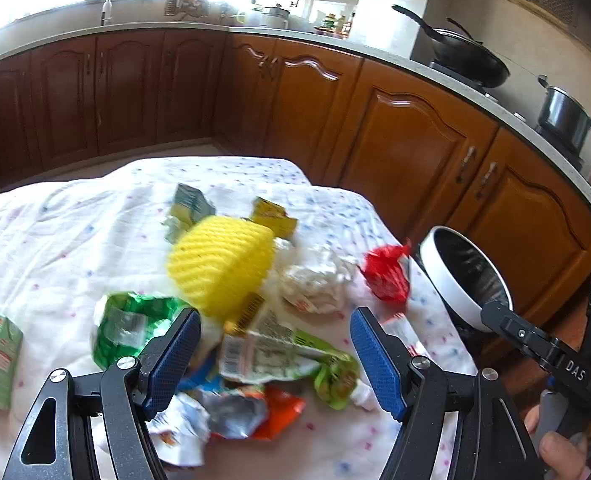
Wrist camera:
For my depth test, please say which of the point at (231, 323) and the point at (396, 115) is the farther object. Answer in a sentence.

My answer is the point at (396, 115).

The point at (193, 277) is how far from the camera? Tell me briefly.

About 7.4 in from the camera.

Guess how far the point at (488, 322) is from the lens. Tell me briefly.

Somewhere near 5.5 in.

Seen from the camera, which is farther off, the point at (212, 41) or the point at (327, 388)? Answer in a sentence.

That would be the point at (212, 41).

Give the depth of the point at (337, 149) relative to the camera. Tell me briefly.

Roughly 34.1 in from the viewpoint.

